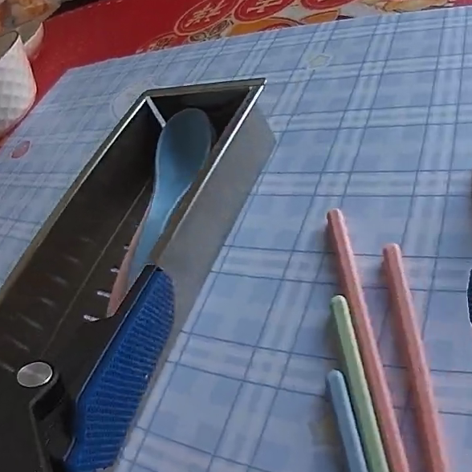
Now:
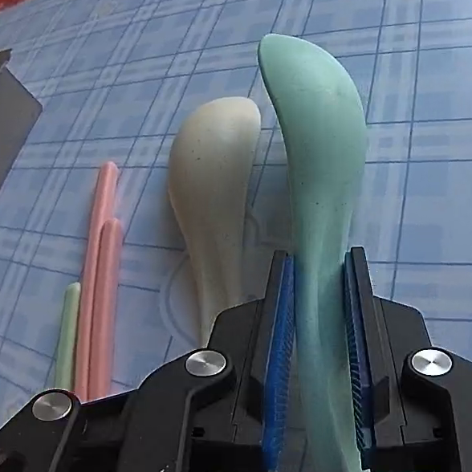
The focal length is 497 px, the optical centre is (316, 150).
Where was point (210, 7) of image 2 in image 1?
[448, 70]
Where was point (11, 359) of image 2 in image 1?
[306, 371]
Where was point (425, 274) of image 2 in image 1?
out of view
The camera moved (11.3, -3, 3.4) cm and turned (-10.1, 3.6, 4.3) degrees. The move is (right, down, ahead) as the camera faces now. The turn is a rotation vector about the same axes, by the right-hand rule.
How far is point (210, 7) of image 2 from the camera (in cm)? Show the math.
Match in image 1: (448, 70)
Lens distortion: too large to triangulate
Depth ≈ 25.0 cm
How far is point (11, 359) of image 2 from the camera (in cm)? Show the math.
Match in image 1: (306, 371)
Lens distortion: too large to triangulate
Depth ≈ 15.9 cm
